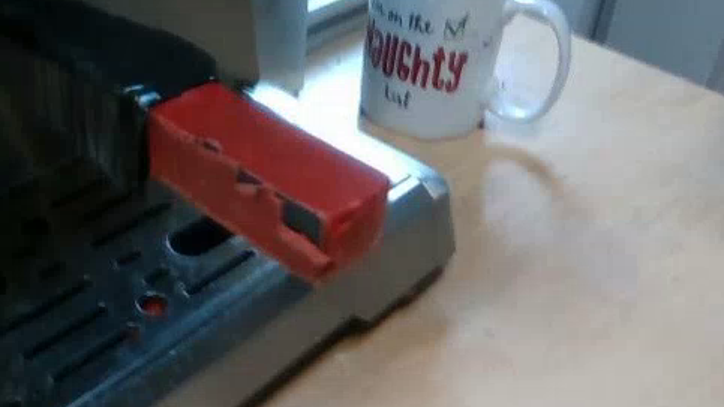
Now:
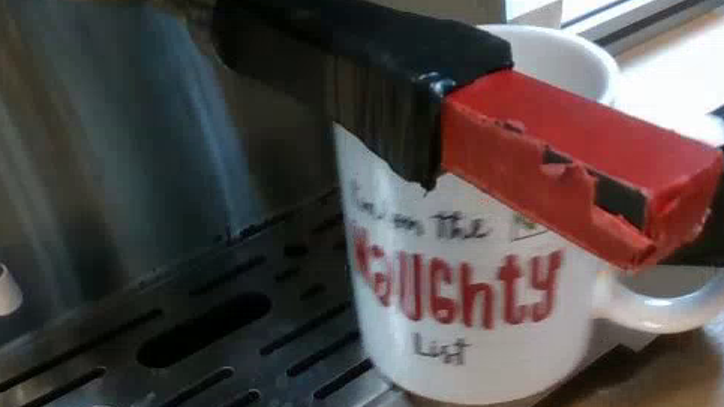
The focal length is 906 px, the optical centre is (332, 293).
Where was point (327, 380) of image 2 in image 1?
[66, 362]
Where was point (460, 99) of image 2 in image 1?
[165, 113]
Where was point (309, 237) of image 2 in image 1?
[48, 212]
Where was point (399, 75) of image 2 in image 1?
[103, 87]
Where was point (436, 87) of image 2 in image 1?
[141, 101]
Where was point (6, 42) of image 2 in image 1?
out of view
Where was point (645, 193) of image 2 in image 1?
[321, 216]
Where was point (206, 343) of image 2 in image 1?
out of view
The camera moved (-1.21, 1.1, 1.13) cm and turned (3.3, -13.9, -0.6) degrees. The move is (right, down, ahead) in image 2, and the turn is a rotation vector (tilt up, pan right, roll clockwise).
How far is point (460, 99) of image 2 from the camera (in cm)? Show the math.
Match in image 1: (165, 113)
Lens distortion: small
Corrected for the turn = (165, 113) rotated by (-3.3, 13.9, 0.6) degrees = (389, 169)
Parallax in x = 389 - 460 = -71 px
Pixels from centre = 389 - 332 = 57 px
Depth = (focal length * move right - pixels from centre * move ahead) / parallax = (906 * (-1.21) - 57 * 1.13) / (-71) = (-1096.26 - 64.41) / (-71) = -1160.67 / (-71) = 16.3 cm
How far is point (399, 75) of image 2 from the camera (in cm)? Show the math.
Match in image 1: (103, 87)
Lens distortion: small
Corrected for the turn = (103, 87) rotated by (-3.3, 13.9, 0.6) degrees = (331, 146)
Parallax in y = 146 - 75 = 71 px
Pixels from centre = 146 - 293 = -147 px
Depth = (focal length * move down - pixels from centre * move ahead) / parallax = (906 * 1.1 - (-147) * 1.13) / 71 = (996.6 - (-166.11)) / 71 = 1162.71 / 71 = 16.4 cm
